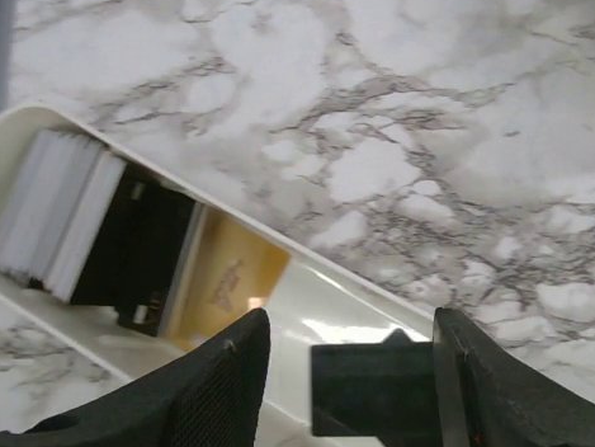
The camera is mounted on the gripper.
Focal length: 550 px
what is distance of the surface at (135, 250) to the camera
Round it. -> 36 cm.
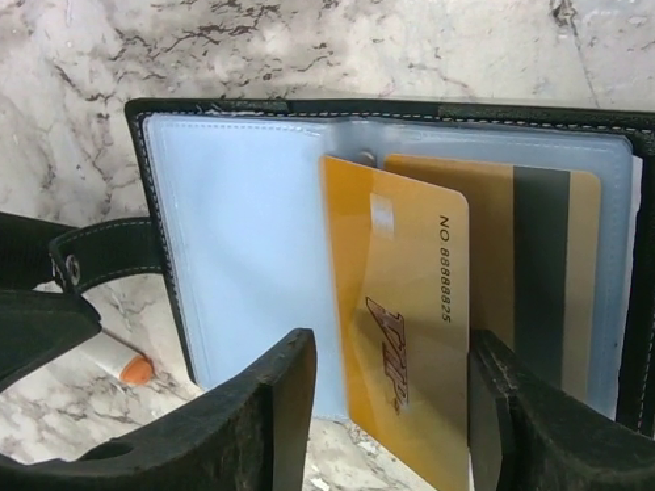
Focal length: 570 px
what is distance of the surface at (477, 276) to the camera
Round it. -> 13 cm.
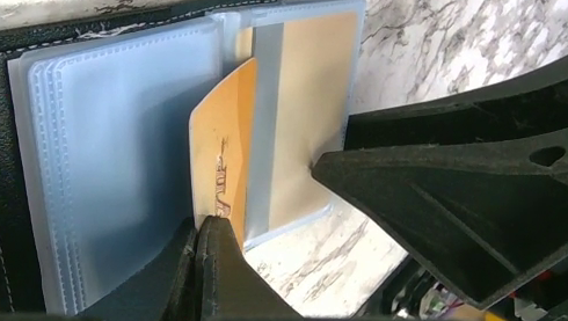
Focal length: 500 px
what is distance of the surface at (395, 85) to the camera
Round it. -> 27 cm.
